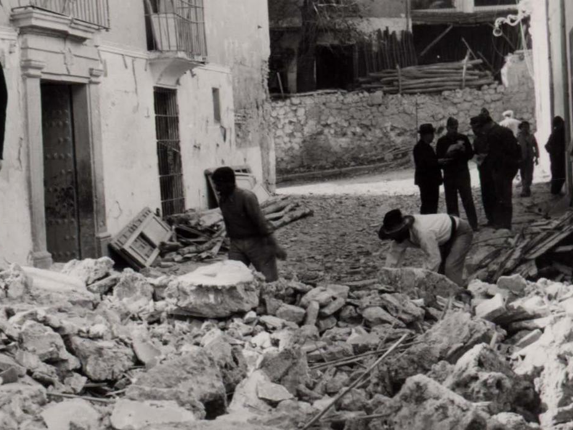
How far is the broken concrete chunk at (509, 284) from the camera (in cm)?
853.9
